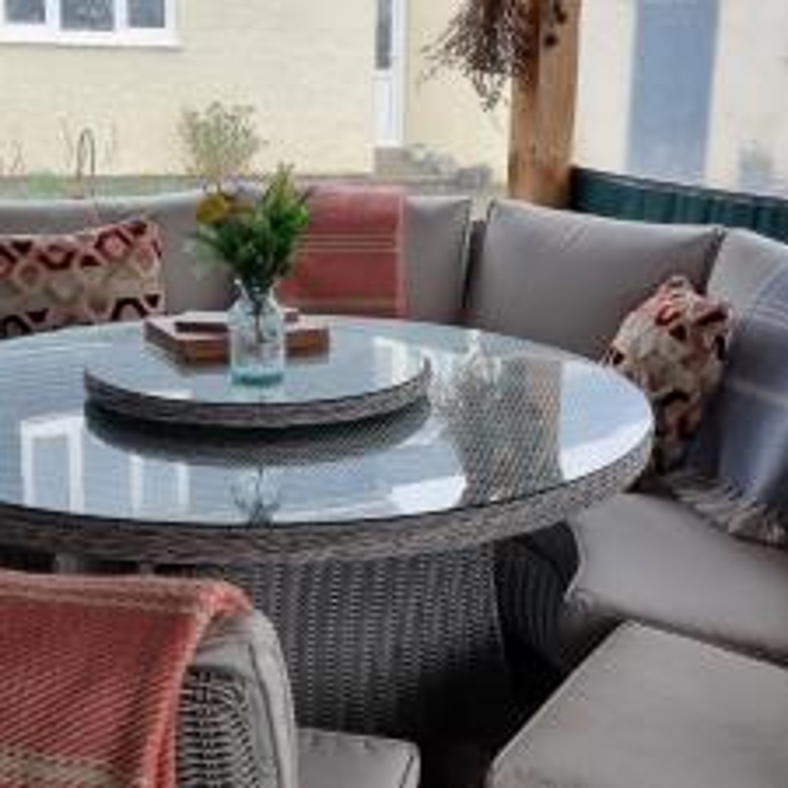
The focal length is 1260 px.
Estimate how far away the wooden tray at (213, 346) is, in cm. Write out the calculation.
Opposite edges: (145, 336), (328, 336)
Actual span ~ 33.7 cm
Span in the image = 328 - 145 = 183 px
Distance = focal length * actual span / span in the image = 1260 * 33.7 / 183 = 232.0 cm
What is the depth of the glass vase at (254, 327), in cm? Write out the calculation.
Opposite edges: (258, 286), (258, 386)
Actual span ~ 16.6 cm
Span in the image = 386 - 286 = 100 px
Distance = focal length * actual span / span in the image = 1260 * 16.6 / 100 = 209.2 cm
